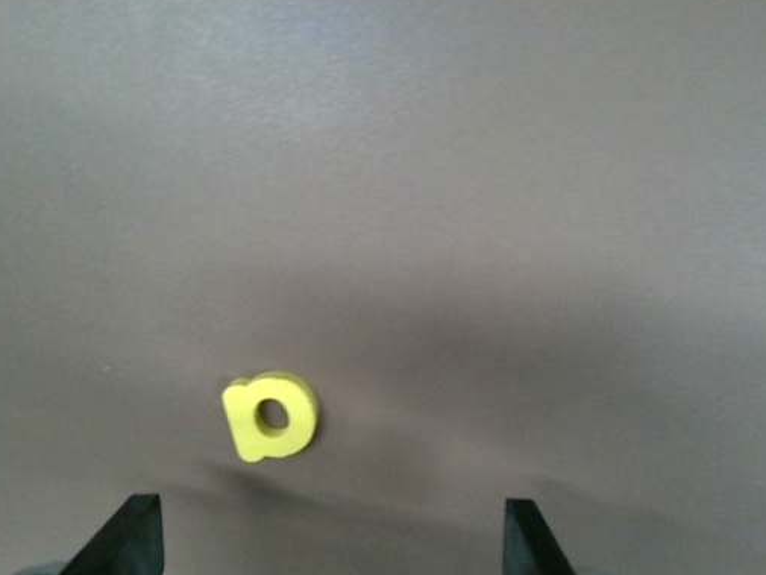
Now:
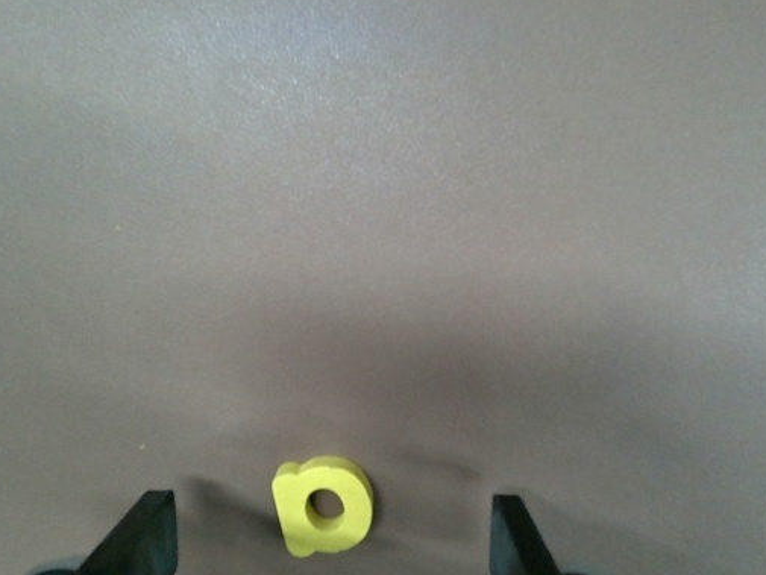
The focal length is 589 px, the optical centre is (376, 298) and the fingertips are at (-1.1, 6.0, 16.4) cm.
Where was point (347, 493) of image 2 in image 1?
[291, 403]
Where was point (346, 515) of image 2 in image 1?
[291, 423]
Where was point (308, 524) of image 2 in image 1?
[257, 432]
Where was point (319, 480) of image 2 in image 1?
[266, 390]
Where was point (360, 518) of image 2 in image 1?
[303, 424]
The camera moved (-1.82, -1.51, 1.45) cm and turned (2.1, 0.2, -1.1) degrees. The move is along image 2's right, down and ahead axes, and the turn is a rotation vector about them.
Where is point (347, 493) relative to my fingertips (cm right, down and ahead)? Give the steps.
Same point in image 1: (291, 403)
Lens distortion: small
Without the rotation = (291, 403) rotated by (-2.1, -0.2, 1.1) degrees = (286, 424)
Parallax in y = 424 − 493 = -69 px
Pixels from centre = 424 − 298 = 126 px
Depth = (focal length × move down − pixels from centre × move ahead) / parallax = (589 × (-1.51) − 126 × 1.45) / (-69) = (-889.39 − 182.7) / (-69) = -1072.09 / (-69) = 15.5 cm
Right of the camera = (x − centre x) × depth / focal length = (347 − 376) × 15.5 / 589 = -0.8 cm
Down from the camera = (y − centre y) × depth / focal length = (493 − 298) × 15.5 / 589 = 5.1 cm
Offset = (right, down, depth) − fingertips = (-0.8, 5.1, 15.5) − (-1.1, 6.0, 16.4) = (0.3, -0.9, -0.9) cm
Is that point where the fingertips would close? yes
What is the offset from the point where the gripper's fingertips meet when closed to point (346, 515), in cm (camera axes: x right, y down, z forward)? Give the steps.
Same point in image 1: (291, 423)
Lens distortion: small
Without the rotation = (291, 423) rotated by (-2.1, -0.2, 1.1) degrees = (286, 444)
Parallax in y = 444 − 515 = -71 px
Pixels from centre = 444 − 298 = 146 px
Depth = (focal length × move down − pixels from centre × move ahead) / parallax = (589 × (-1.51) − 146 × 1.45) / (-71) = (-889.39 − 211.7) / (-71) = -1101.09 / (-71) = 15.5 cm
Right of the camera = (x − centre x) × depth / focal length = (346 − 376) × 15.5 / 589 = -0.8 cm
Down from the camera = (y − centre y) × depth / focal length = (515 − 298) × 15.5 / 589 = 5.7 cm
Offset = (right, down, depth) − fingertips = (-0.8, 5.7, 15.5) − (-1.1, 6.0, 16.4) = (0.3, -0.3, -0.9) cm
Is that point where the fingertips would close? yes
